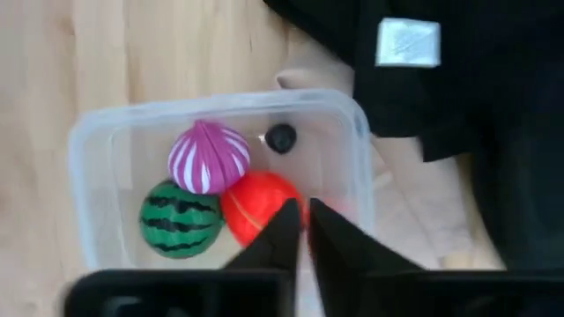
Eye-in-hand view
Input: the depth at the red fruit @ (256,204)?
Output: It's 187 millimeters away.
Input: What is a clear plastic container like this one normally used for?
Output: It is normally used for storing or carrying things.
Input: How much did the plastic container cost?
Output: I can't tell its price from the photo.
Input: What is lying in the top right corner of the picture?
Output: Some black fabric
